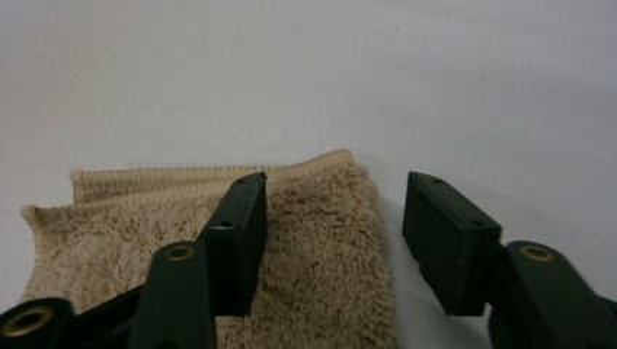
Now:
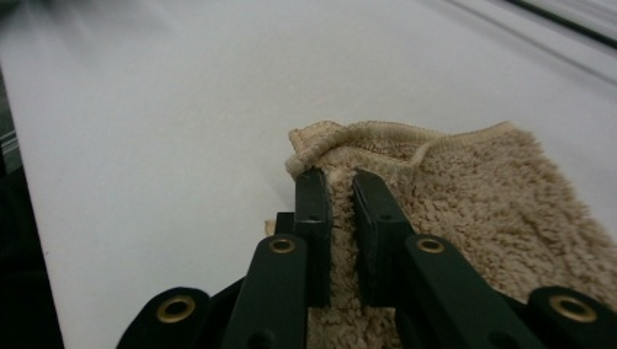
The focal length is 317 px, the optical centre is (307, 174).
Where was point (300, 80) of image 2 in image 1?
[30, 43]
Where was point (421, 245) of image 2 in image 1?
on the gripper
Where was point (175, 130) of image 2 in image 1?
out of view
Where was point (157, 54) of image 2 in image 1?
out of view
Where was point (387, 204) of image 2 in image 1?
on the gripper
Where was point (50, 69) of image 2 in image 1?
out of view
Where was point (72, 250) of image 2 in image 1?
out of view
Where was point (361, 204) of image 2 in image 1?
on the gripper
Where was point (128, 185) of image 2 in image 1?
out of view
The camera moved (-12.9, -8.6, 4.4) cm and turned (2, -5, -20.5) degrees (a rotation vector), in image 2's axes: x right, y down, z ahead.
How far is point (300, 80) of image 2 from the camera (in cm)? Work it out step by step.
In image 1: (30, 43)
Lens distortion: small
Without the rotation = (30, 43) rotated by (-2, 5, 20.5) degrees = (134, -14)
Disparity in x = 134 - 300 = -166 px
Pixels from centre = 134 - 307 = -173 px
Depth = (focal length * move right - pixels from centre * move ahead) / disparity = (317 * (-12.9) - (-173) * 4.4) / (-166) = (-4089.3 - (-761.2)) / (-166) = -3328.1 / (-166) = 20.0 cm
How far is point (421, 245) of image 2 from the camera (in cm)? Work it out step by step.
In image 1: it moves with the camera, so can't triangulate
Estimated depth ≈ 6.9 cm
